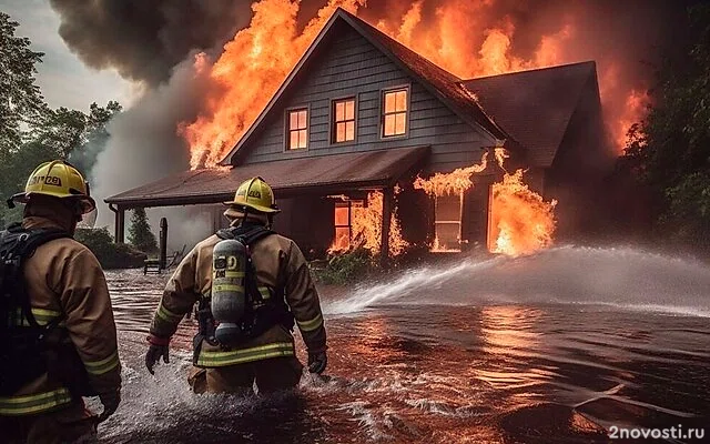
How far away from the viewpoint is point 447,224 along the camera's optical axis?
15.8 meters

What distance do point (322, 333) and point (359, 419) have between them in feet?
1.98

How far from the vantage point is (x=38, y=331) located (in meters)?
2.84

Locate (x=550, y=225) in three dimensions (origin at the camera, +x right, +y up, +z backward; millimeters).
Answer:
(5073, -101, -15648)

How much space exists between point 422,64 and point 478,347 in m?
12.4

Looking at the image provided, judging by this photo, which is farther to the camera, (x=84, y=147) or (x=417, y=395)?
(x=84, y=147)

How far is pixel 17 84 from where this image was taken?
28250 mm

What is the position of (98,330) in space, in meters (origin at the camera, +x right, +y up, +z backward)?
(-1.21, -0.51, -2.85)

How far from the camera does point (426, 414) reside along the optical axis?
13.1 ft

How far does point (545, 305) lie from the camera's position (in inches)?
406

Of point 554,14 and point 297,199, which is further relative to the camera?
point 554,14

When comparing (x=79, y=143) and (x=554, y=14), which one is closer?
(x=554, y=14)

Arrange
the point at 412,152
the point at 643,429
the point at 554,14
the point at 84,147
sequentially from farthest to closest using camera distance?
the point at 84,147, the point at 554,14, the point at 412,152, the point at 643,429

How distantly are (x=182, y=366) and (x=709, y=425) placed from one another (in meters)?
4.24

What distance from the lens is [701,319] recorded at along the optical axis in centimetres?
857

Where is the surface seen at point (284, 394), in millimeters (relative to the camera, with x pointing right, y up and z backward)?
(-487, -1193, -4176)

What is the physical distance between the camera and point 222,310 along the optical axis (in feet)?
12.0

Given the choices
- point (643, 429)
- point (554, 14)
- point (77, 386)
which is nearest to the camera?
point (77, 386)

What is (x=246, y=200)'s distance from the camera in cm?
407

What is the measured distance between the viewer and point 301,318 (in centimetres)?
400

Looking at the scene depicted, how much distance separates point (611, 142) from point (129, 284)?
16437 millimetres

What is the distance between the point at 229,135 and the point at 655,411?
2246 cm

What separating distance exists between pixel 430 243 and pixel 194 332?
913 centimetres
